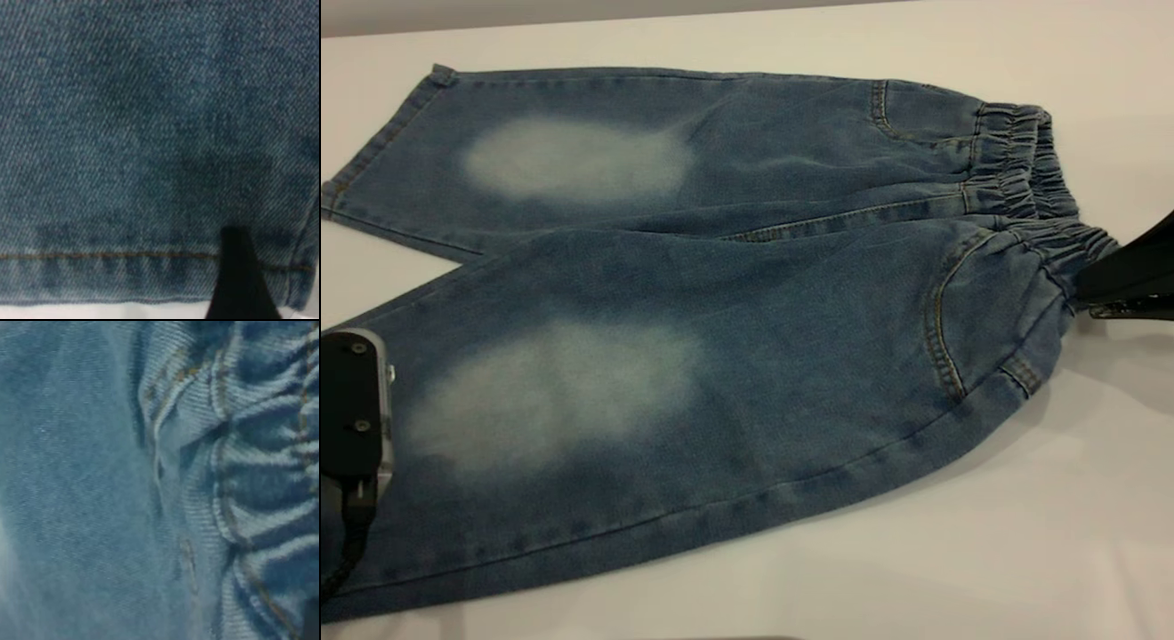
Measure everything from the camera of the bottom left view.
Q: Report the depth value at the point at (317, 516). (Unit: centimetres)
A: 11.8
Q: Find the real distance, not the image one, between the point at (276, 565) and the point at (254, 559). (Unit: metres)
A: 0.005
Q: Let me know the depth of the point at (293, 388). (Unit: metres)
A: 0.117
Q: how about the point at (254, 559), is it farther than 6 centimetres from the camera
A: yes
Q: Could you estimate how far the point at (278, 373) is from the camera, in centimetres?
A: 11.8
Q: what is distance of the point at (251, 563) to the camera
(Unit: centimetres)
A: 12.9
